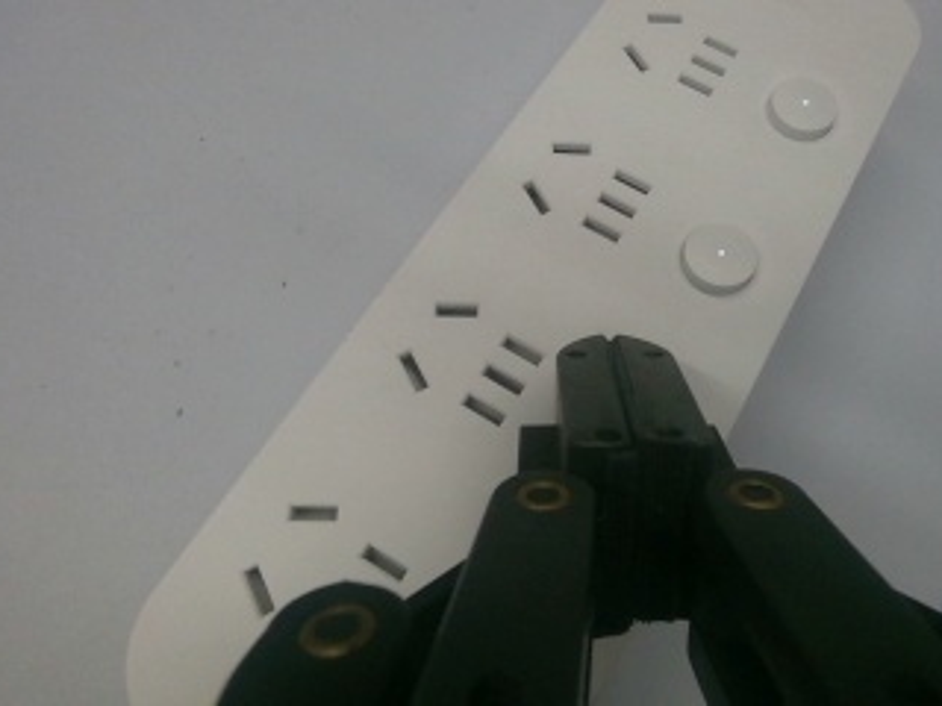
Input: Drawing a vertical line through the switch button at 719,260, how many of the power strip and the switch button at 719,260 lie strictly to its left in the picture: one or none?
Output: one
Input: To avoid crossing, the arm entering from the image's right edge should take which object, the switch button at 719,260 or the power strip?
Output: the switch button
